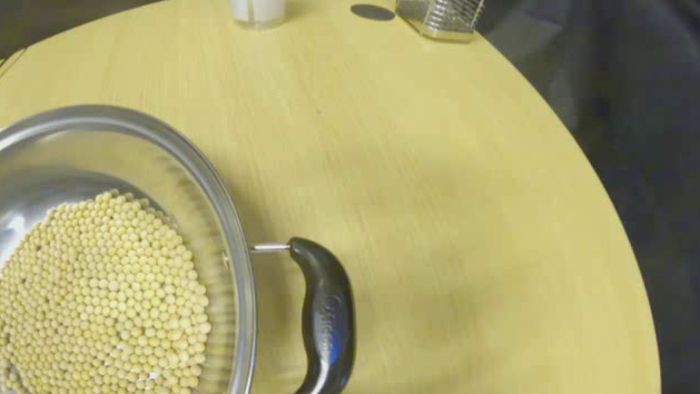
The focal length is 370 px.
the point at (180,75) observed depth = 12.0 inches
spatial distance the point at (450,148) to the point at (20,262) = 14.0 inches
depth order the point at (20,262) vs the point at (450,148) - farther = the point at (450,148)
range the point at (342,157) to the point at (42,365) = 10.9 inches
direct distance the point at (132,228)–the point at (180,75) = 7.6 inches
